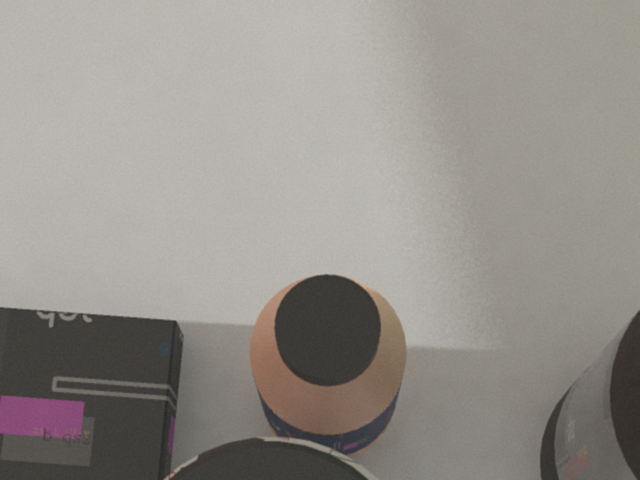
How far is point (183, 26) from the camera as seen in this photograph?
613 mm

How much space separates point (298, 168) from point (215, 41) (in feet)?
0.19

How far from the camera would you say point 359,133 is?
60.2 cm

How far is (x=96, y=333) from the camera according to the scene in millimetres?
554

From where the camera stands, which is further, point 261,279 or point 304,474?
point 261,279

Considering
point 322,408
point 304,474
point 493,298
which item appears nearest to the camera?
point 304,474

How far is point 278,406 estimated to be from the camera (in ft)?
1.60

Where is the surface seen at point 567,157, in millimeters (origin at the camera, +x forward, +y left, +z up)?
(600, -91, 30)

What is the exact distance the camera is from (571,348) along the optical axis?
58.2 centimetres

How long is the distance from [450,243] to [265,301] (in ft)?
0.23

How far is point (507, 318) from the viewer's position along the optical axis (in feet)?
1.92

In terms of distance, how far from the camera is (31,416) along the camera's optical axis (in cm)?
54.7

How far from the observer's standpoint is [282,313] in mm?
457

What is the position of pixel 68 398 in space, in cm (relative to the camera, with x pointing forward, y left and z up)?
(54.8, 8.5, -5.3)

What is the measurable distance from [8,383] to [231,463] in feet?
0.48

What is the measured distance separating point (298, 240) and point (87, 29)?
11.5 cm

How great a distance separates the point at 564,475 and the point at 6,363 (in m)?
0.19

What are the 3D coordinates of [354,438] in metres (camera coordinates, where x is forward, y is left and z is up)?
(0.520, -0.011, -0.063)

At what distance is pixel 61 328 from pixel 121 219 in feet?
0.19

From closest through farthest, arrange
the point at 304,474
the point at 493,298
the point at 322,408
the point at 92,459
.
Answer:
the point at 304,474 < the point at 322,408 < the point at 92,459 < the point at 493,298

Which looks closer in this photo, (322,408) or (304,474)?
(304,474)

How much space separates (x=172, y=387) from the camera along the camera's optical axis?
1.833ft
